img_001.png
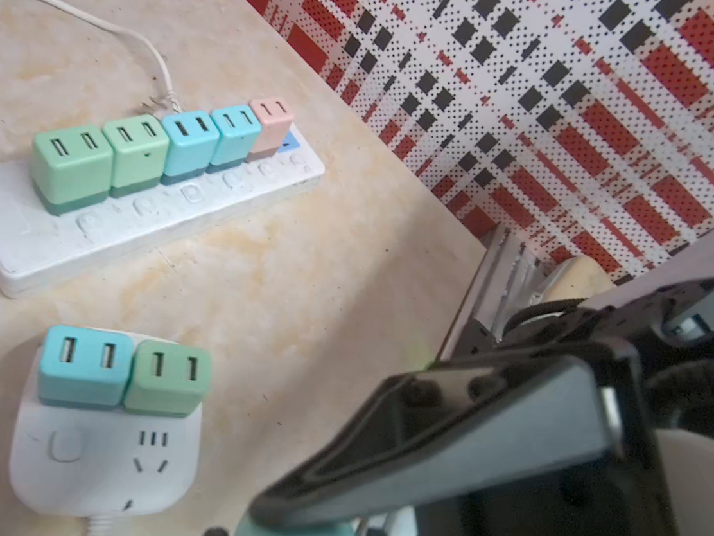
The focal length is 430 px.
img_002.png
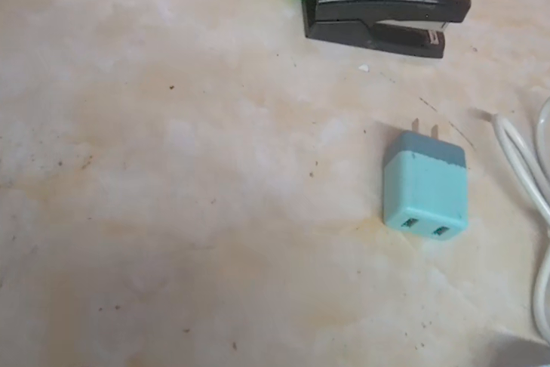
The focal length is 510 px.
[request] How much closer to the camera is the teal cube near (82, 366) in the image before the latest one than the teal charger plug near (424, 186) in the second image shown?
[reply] 5.9 cm.
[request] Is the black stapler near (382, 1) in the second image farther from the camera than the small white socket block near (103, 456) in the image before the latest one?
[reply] Yes.
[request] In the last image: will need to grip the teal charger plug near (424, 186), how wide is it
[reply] 4.6 cm.
